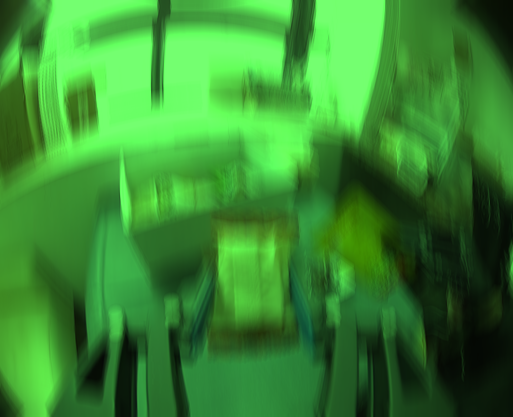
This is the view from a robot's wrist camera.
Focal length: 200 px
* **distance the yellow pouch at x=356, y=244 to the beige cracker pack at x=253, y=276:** 14.4 cm
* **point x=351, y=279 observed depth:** 31.0 cm
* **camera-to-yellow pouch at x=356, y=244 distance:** 19.6 cm
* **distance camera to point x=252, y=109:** 68.5 cm
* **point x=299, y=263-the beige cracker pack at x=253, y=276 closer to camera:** The beige cracker pack at x=253, y=276
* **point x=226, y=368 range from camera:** 20.7 cm
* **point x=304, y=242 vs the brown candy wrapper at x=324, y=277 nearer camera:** The brown candy wrapper at x=324, y=277
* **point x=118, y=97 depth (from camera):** 64.1 cm
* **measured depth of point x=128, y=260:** 30.3 cm
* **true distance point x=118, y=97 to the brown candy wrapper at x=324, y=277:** 109.6 cm
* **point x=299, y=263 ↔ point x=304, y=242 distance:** 5.5 cm
